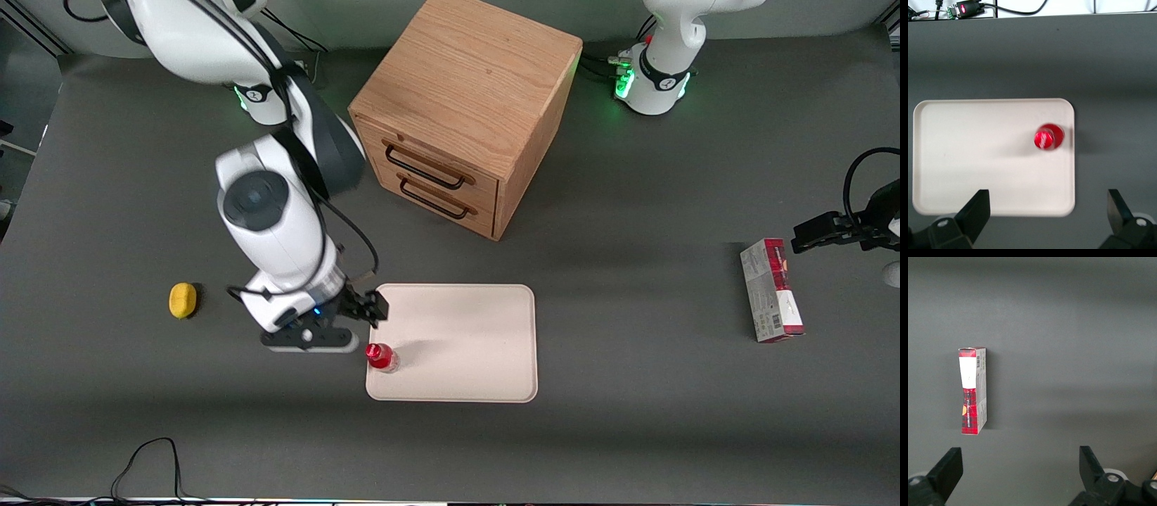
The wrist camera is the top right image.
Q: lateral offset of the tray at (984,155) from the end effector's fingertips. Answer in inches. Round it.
left 6 in
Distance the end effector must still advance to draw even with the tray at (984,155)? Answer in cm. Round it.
30 cm
